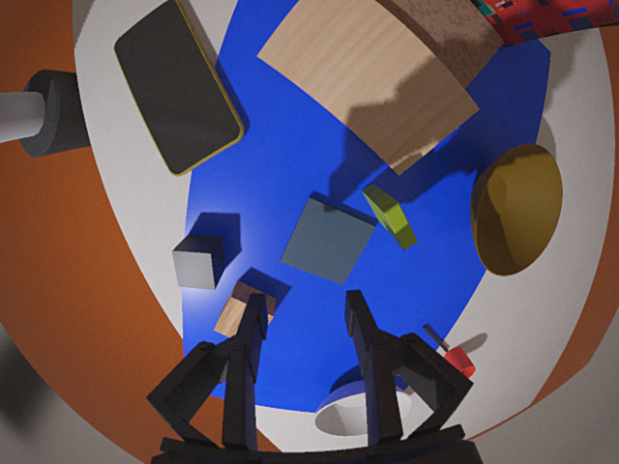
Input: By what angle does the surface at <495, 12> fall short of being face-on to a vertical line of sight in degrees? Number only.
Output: 90
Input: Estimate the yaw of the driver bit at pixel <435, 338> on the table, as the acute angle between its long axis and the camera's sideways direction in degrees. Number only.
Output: 47
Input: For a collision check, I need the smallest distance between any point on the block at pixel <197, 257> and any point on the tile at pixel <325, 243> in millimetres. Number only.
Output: 49
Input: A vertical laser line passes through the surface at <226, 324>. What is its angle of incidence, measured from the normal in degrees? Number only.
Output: 0
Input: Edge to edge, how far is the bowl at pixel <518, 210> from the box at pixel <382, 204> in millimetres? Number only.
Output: 48
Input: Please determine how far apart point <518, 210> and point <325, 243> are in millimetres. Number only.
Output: 189
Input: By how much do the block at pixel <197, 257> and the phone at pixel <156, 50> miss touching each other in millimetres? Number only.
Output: 51
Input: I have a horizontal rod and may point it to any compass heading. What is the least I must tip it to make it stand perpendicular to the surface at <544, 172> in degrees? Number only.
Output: 29
